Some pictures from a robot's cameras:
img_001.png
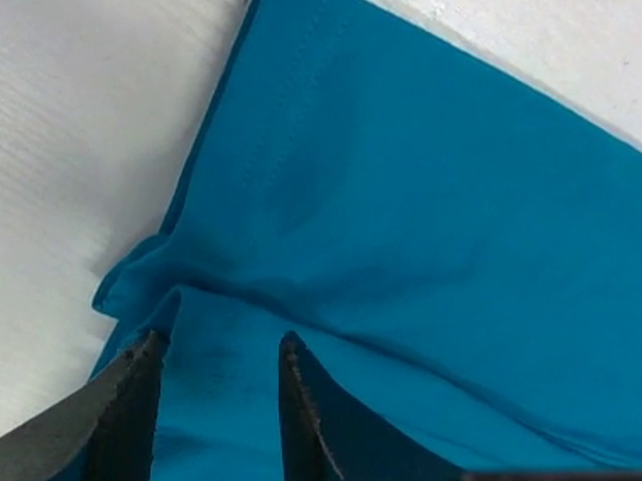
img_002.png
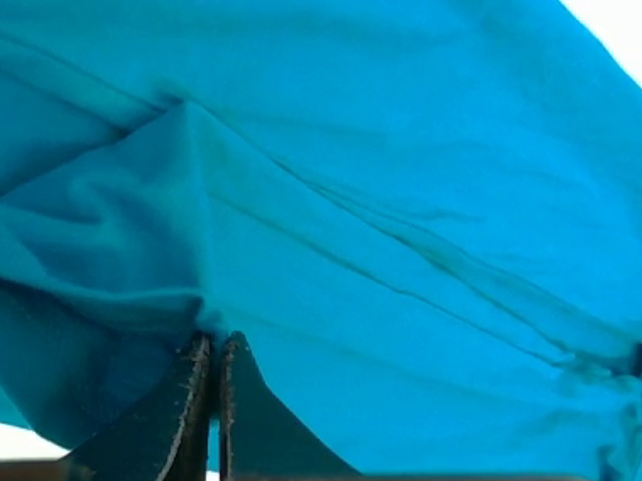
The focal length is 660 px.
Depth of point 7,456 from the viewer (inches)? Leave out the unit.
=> 7.4
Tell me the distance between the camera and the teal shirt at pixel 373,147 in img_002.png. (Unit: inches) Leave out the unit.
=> 8.3
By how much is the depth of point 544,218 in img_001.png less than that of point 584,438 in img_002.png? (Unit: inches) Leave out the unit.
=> 6.3
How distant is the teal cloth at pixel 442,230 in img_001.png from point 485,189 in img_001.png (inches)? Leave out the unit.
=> 0.6
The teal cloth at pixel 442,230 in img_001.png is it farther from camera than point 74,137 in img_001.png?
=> Yes
